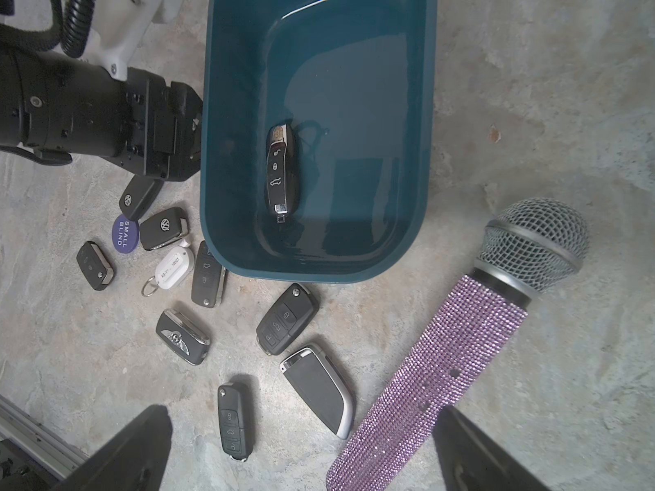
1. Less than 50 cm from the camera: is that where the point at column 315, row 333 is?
Yes.
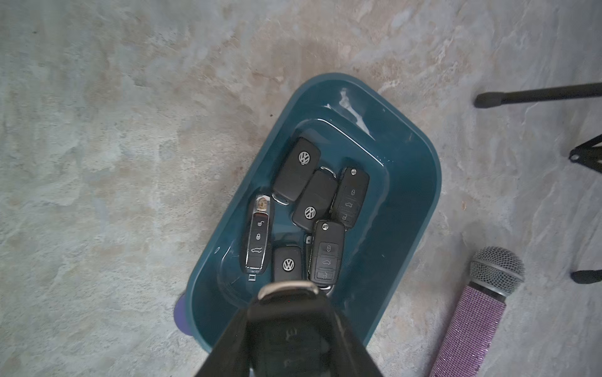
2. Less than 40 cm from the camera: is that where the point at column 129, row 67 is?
Yes.
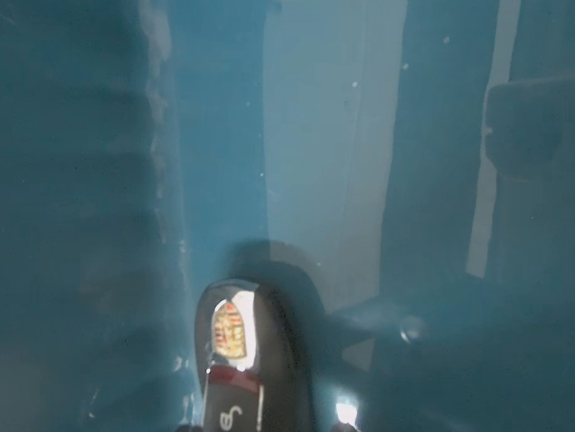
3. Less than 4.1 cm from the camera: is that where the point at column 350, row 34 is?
No.
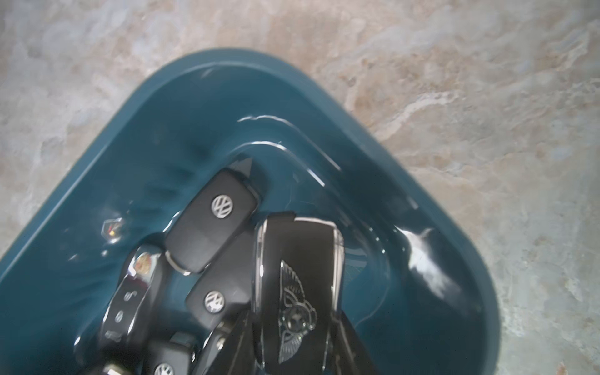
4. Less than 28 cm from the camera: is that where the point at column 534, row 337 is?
Yes.
